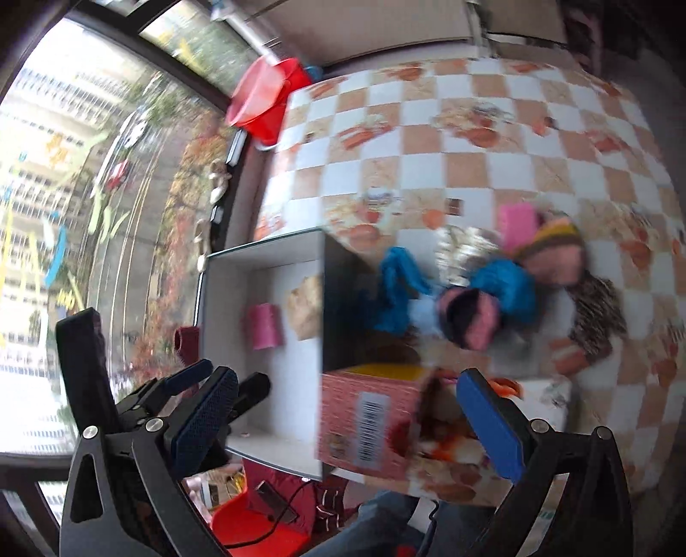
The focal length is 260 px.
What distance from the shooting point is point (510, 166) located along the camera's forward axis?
11.31 inches

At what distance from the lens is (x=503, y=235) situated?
0.271 meters

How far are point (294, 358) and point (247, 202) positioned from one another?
1.117 m

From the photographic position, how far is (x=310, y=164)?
430 millimetres

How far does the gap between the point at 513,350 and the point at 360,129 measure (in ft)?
1.366

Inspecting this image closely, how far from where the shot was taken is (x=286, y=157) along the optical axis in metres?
0.460

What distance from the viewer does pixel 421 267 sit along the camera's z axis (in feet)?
1.074

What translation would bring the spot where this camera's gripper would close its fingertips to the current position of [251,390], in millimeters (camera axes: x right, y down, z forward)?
(-59, 24, 19)

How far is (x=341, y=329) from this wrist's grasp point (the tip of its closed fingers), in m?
0.176

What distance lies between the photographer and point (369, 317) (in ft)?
1.012

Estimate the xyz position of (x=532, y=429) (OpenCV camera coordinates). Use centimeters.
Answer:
(5.9, 4.4, 6.0)

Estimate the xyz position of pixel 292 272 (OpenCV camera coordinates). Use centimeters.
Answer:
(-8.3, -3.2, 40.7)

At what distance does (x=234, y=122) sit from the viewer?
0.946 metres

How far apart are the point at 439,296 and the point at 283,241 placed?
0.640 ft

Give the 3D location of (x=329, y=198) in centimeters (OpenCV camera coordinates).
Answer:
(-2.6, -15.1, 40.2)

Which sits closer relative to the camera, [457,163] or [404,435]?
[404,435]

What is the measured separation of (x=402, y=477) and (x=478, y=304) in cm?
16.8

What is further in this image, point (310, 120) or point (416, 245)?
point (310, 120)

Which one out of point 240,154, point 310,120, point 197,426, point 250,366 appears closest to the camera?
point 197,426

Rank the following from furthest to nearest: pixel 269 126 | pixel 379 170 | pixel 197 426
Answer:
pixel 269 126 > pixel 379 170 > pixel 197 426

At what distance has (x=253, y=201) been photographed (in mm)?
1279

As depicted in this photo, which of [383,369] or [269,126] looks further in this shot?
[269,126]

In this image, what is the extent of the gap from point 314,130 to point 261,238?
0.235 metres

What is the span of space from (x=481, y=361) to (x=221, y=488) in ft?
4.396

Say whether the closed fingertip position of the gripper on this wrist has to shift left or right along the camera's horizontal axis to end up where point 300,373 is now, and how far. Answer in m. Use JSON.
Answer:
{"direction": "left", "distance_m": 0.068}

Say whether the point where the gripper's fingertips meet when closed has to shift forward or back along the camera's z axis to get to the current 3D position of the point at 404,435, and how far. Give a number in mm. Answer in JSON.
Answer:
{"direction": "forward", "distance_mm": 34}

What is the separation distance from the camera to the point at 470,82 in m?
0.314
